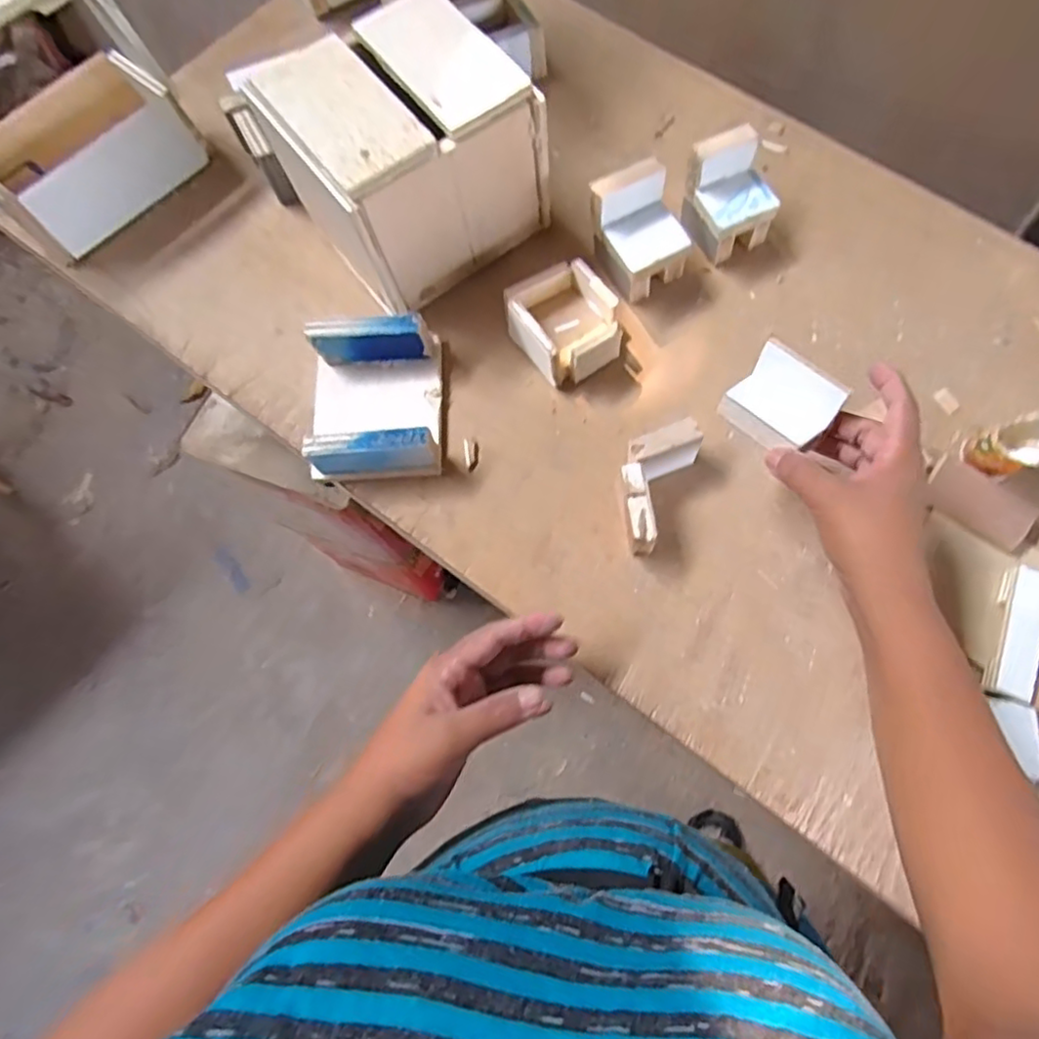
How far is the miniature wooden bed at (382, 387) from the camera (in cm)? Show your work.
Endpoints: (373, 316), (373, 479)
Real span ≈ 12.4 cm
Span in pixels = 479 - 316 = 163 px
Focal length ≈ 650 px
Depth = focal length · real span / span in pixels = 650 · 12.4 / 163 = 49.4 cm
